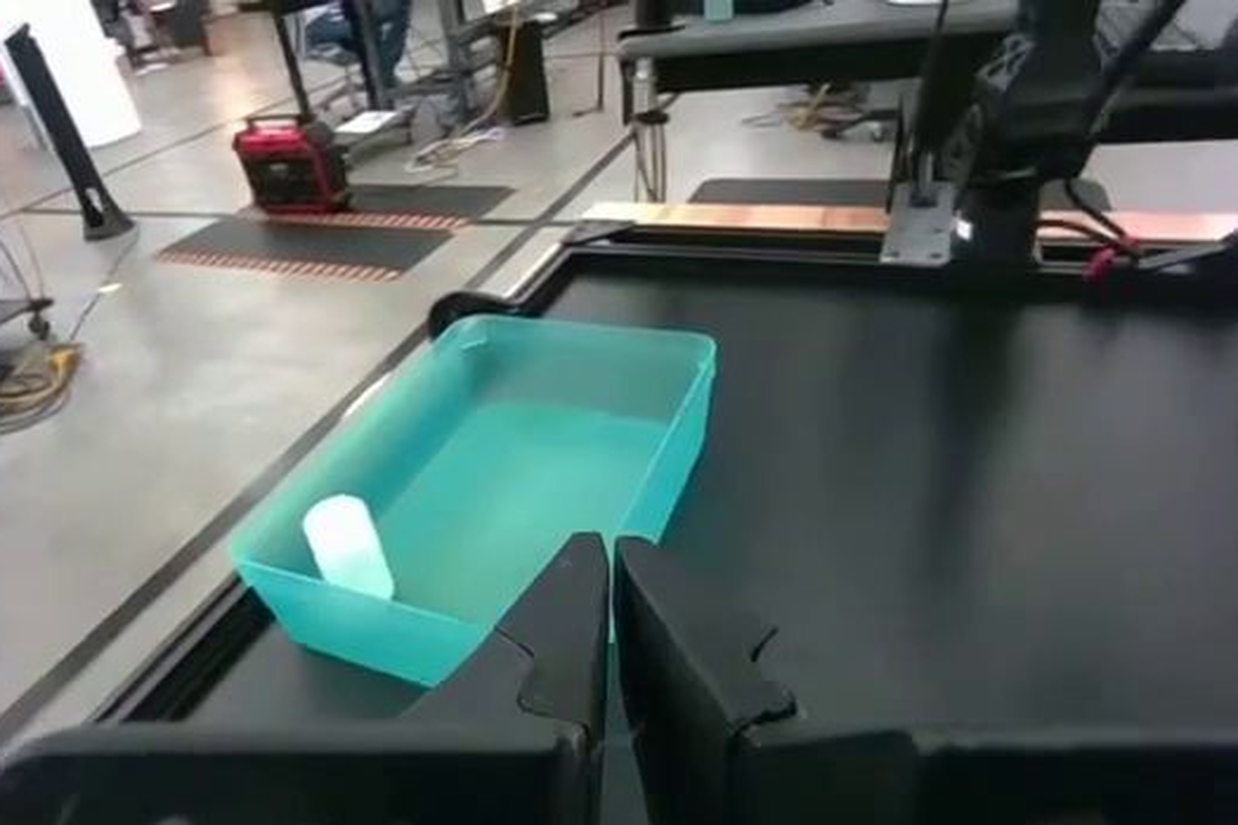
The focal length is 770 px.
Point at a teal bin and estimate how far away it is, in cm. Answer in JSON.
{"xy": [525, 440], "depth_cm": 51.9}
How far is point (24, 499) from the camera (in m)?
2.033
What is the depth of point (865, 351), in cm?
55.0
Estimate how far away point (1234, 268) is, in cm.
53.0
